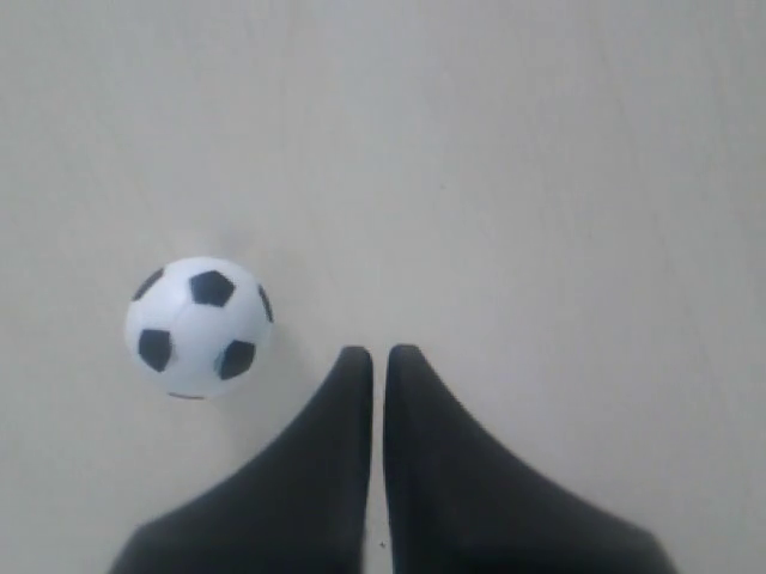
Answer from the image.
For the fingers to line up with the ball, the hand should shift 4.3 cm left.
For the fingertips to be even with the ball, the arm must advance 1.9 cm.
